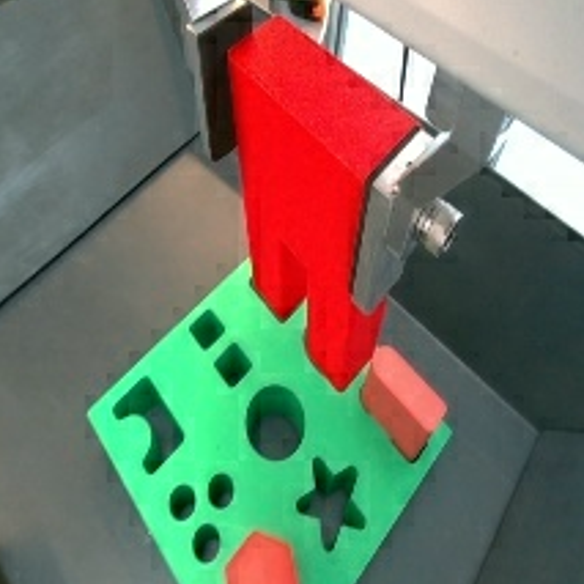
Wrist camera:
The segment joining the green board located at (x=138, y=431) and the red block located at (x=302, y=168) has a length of 30 cm.
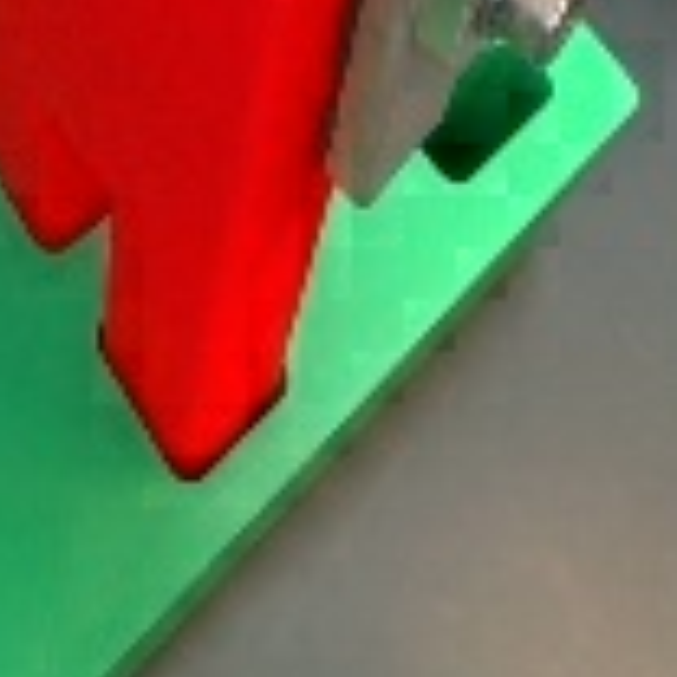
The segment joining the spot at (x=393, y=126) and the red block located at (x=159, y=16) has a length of 3 cm.
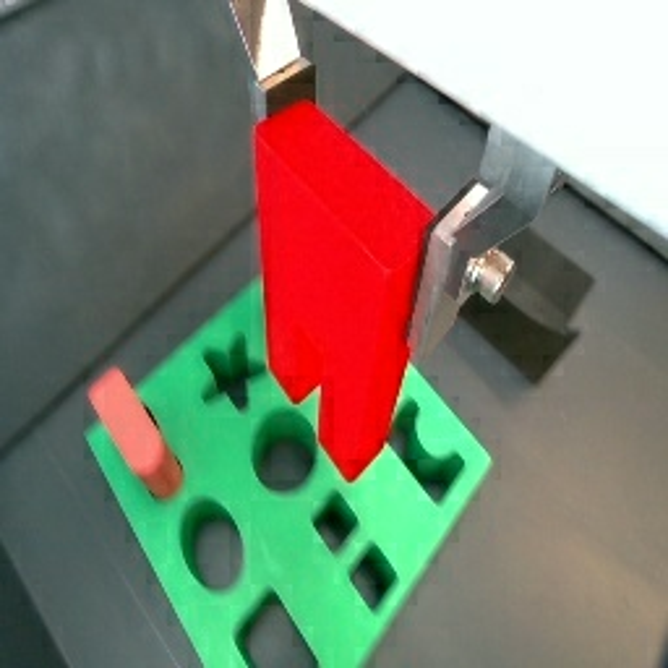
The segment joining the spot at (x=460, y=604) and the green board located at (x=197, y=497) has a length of 22 cm.
